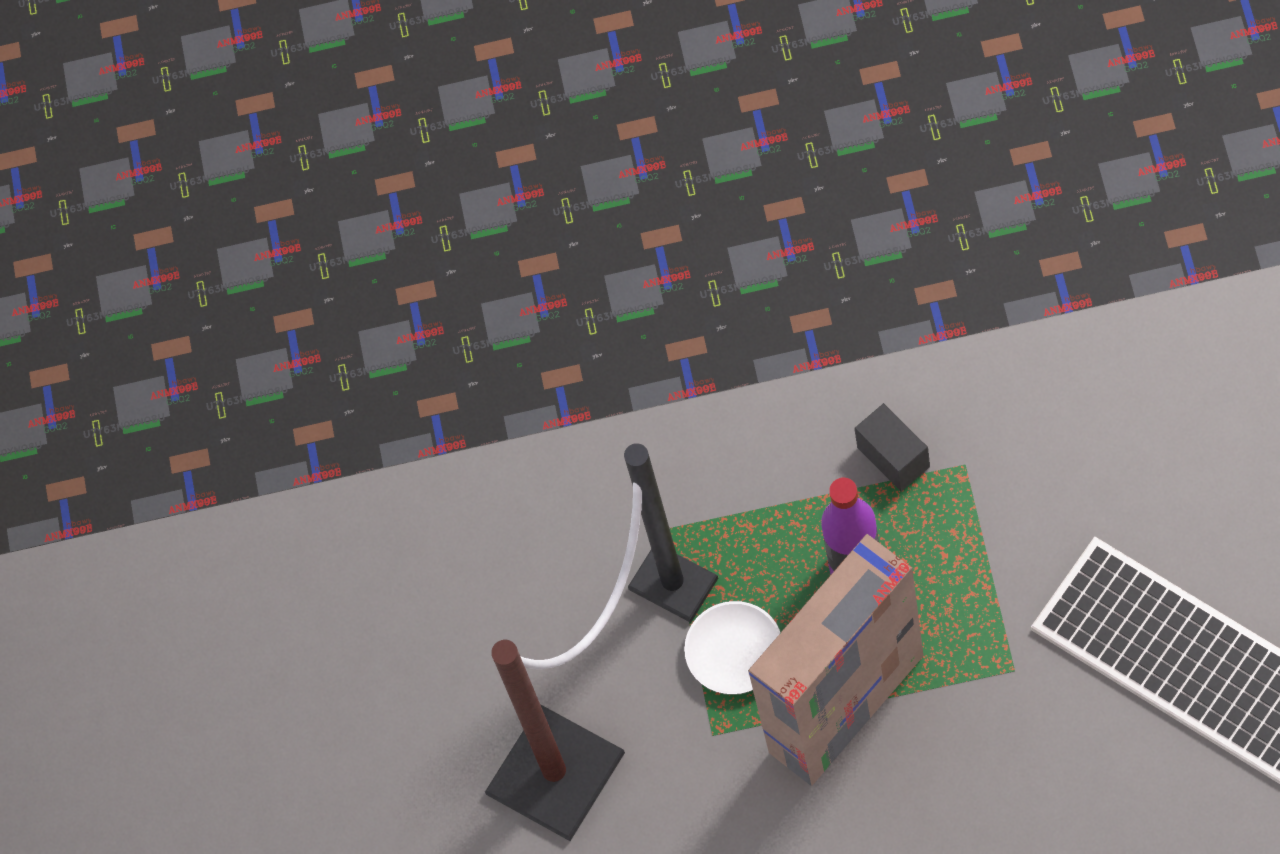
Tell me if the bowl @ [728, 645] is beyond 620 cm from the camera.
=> no
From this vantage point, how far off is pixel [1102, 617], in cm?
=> 435 cm
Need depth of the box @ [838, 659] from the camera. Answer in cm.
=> 410 cm
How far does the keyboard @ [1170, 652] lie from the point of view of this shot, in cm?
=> 432 cm
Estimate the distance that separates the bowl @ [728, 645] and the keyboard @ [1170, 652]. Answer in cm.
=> 49 cm
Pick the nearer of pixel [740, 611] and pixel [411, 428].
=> pixel [740, 611]
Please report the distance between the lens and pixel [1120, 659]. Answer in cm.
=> 433 cm
